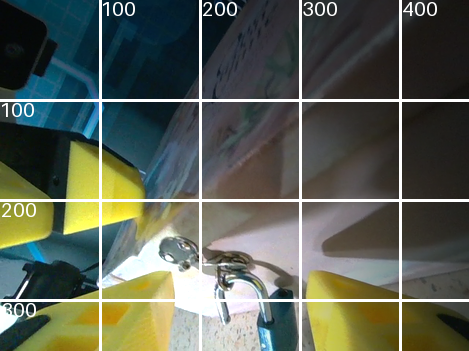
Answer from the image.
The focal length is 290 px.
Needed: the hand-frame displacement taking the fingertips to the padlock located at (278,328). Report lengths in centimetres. right 1.5, then down 2.7, then forward 0.4
